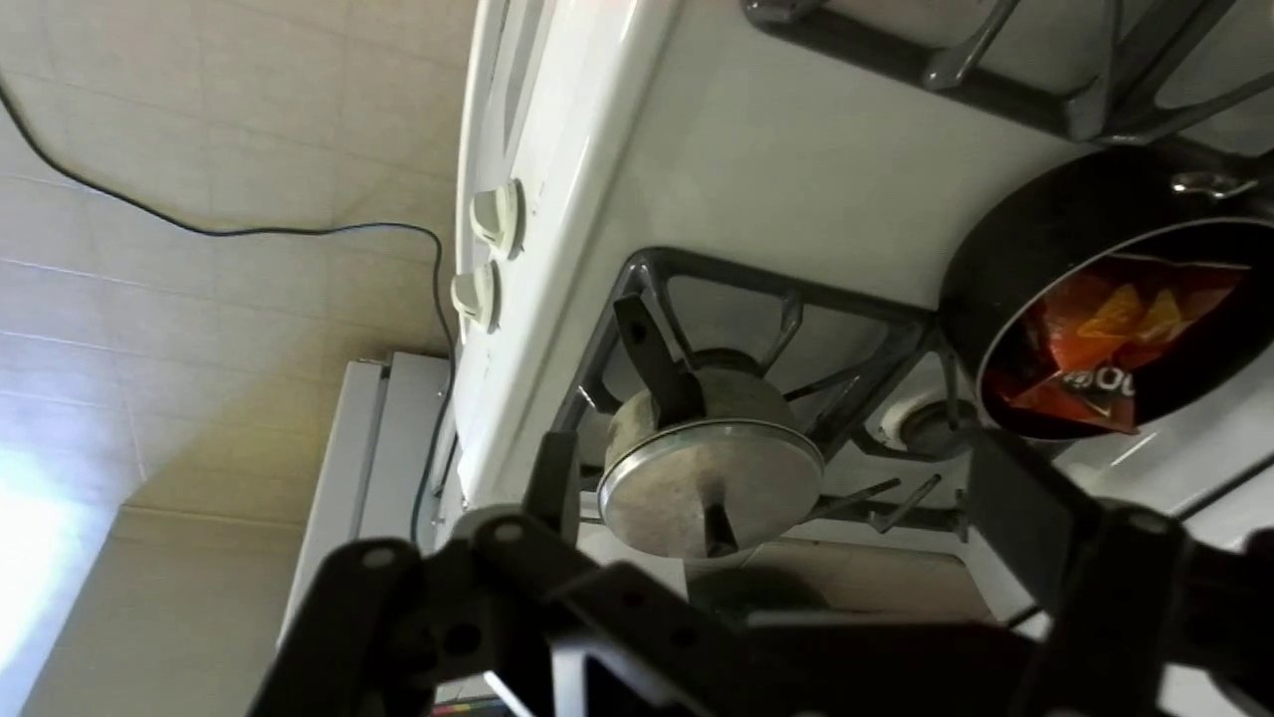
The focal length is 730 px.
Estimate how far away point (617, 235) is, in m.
0.449
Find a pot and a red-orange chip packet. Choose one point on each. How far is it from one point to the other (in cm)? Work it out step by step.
Pot: at (714, 464), depth ≈ 46.9 cm
Red-orange chip packet: at (1117, 312), depth ≈ 41.2 cm
Difference in the image plane ≈ 24.0 cm
Depth difference = 46.9 - 41.2 = 5.7 cm
Distance = sqrt(difference in the image plane^2 + depth difference^2) = sqrt(24.0^2 + 5.7^2) = 24.7 cm
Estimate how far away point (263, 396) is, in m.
1.905
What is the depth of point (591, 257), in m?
0.459
